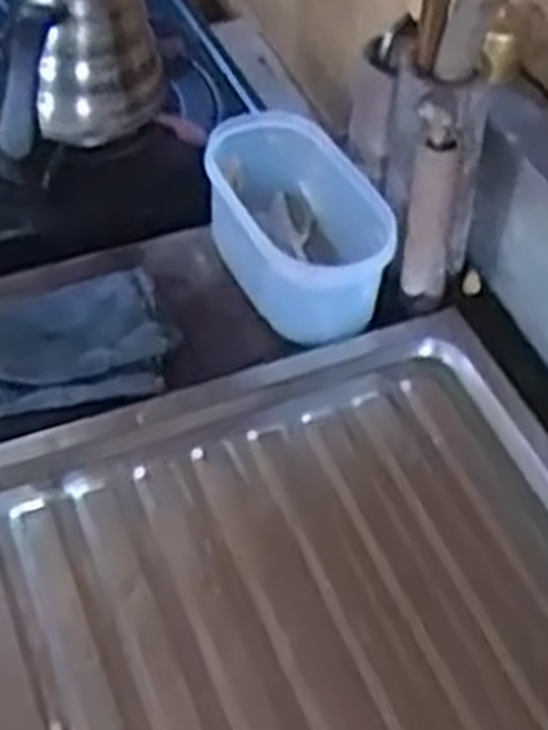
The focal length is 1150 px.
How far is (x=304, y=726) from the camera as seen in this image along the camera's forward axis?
66.0cm

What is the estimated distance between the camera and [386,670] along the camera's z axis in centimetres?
67.7

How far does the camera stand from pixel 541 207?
0.74m

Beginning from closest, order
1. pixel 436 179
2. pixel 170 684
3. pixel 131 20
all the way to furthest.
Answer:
pixel 170 684, pixel 436 179, pixel 131 20

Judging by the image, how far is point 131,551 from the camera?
2.306 feet

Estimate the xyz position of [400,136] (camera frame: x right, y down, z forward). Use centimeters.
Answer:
(8.7, -15.7, 77.3)

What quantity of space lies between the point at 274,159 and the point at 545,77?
21.0 cm

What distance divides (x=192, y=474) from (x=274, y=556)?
0.07 meters

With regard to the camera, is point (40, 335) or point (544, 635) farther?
point (40, 335)

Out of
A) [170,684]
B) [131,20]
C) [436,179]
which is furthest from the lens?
[131,20]

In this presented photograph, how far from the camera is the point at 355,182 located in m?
0.86

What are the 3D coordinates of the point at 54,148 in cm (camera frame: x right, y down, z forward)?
(-18.0, -17.8, 94.2)

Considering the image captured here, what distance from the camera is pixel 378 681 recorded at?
0.68 metres

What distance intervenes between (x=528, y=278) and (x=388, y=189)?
0.12 metres

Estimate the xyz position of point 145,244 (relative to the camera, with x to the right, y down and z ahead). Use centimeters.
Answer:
(-9.4, -9.0, 85.2)

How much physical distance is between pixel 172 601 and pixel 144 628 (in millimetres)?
22

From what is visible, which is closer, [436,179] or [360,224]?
[436,179]

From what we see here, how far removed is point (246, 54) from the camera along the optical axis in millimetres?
1161

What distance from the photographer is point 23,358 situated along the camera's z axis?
0.76 metres

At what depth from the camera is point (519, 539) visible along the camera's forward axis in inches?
28.00

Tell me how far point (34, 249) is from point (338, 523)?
0.31 metres

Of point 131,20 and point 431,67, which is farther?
point 131,20

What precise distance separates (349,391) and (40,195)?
30.2 cm
